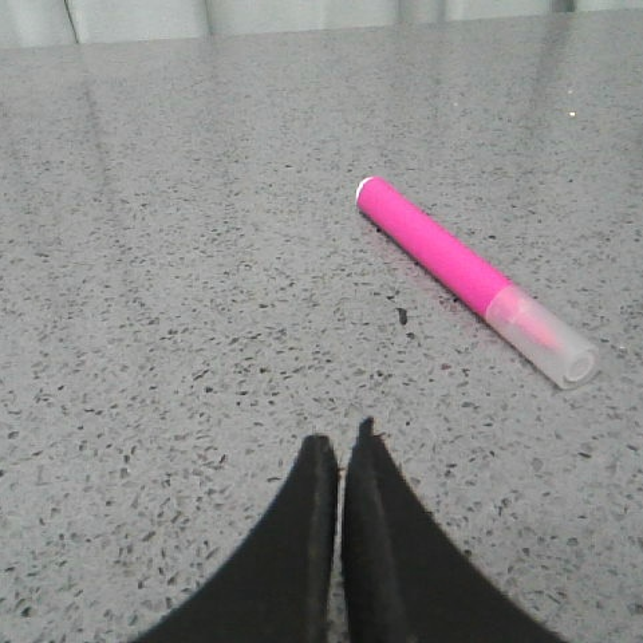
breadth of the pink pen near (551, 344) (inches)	0.6
